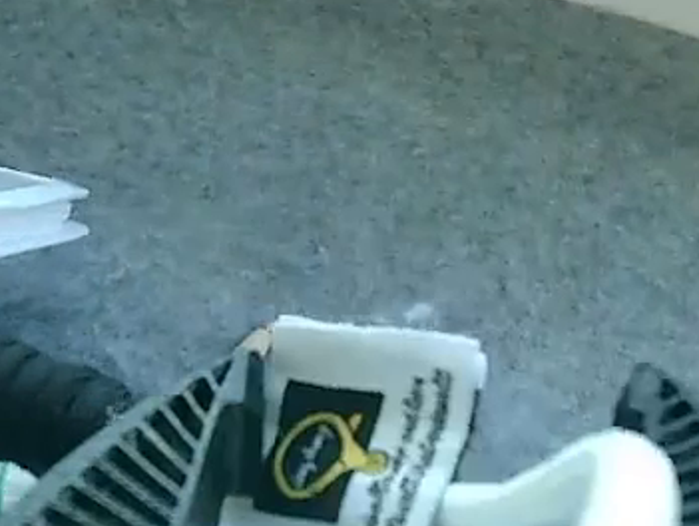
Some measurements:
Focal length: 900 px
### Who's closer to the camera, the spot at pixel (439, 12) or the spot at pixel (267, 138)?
The closer one is the spot at pixel (267, 138).

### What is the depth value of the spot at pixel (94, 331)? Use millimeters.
341 mm from the camera.

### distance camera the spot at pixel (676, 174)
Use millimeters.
About 460 mm from the camera.

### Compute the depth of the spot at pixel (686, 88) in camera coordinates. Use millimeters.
Depth: 497 mm.

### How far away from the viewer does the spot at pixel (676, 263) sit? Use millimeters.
Close to 426 mm.

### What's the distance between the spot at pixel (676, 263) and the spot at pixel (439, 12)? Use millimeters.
184 mm or so.

